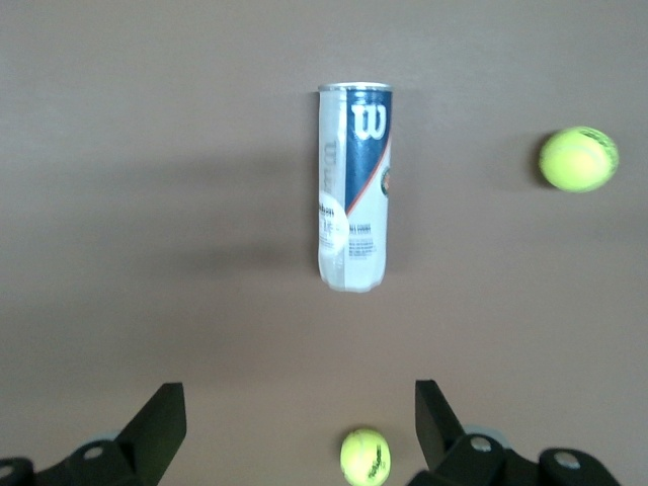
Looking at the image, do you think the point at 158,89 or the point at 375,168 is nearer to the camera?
the point at 375,168

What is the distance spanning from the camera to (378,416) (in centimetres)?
54.7

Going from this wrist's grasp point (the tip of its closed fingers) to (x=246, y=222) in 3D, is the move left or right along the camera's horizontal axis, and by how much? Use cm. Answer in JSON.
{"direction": "left", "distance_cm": 8.4}

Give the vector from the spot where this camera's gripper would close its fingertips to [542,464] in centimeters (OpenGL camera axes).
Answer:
(6.5, 0.5, 6.6)

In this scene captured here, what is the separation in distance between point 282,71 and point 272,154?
8.8cm

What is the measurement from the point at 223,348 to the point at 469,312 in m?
0.323

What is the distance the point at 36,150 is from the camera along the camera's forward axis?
441 mm

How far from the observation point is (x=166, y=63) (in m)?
0.414

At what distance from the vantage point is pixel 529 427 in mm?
551

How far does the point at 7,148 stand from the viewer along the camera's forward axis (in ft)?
1.445

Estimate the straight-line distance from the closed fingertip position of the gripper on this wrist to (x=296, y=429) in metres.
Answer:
0.442

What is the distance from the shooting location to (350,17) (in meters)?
0.400

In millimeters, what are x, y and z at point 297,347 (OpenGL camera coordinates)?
(-39, -136, -515)

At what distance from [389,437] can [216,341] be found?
28.2 cm

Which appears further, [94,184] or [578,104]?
[94,184]

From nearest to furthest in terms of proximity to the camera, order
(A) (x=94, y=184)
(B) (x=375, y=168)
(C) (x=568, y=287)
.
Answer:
(B) (x=375, y=168)
(A) (x=94, y=184)
(C) (x=568, y=287)

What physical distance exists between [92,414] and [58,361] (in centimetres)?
9.1

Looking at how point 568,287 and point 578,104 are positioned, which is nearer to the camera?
point 578,104

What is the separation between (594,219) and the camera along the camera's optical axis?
46.2cm

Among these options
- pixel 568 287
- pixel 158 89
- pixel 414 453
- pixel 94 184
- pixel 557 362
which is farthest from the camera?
pixel 414 453

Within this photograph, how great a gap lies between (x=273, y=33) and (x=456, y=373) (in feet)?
1.541

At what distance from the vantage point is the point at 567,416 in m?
0.545

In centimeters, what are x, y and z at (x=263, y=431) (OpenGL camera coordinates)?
(-8.9, -26.7, -55.6)

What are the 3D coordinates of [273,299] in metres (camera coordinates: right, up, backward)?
(-0.066, -0.069, -0.494)

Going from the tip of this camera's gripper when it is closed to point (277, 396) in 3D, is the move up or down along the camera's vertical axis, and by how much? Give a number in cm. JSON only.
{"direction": "down", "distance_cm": 14.9}

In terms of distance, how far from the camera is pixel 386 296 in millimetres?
492

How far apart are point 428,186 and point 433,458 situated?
364 millimetres
